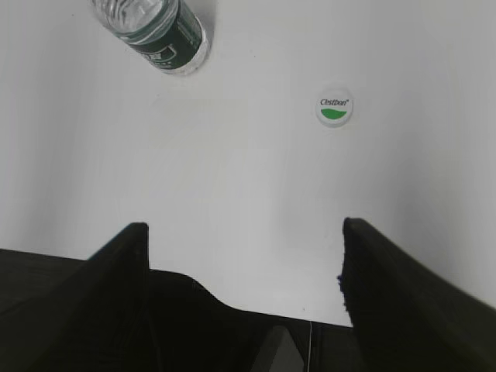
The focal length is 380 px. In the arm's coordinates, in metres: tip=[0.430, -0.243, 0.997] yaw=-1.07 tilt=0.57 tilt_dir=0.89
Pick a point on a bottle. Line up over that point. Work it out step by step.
Bottle: at (160, 29)
Going straight down, the gripper lands at: (301, 222)
Gap right in the picture ≈ -0.095 m
Gap up in the picture ≈ 0.149 m
Picture right, in the arm's axes = (cos(yaw), sin(yaw)) = (cos(-1.07), sin(-1.07)) = (0.480, -0.877)
Picture up, in the arm's axes = (-sin(yaw), cos(yaw)) = (0.877, 0.480)
Move = gap right × picture right + gap up × picture up = -0.095 × (0.480, -0.877) + 0.149 × (0.877, 0.480) = (0.085, 0.155) m
New position = tip + move = (0.430, -0.243) + (0.085, 0.155) = (0.515, -0.088) m
Distance to move = √(0.085² + 0.155²) = 0.177 m
Already lined up (within 0.02 m)? 0.177 ≥ 0.02, so no
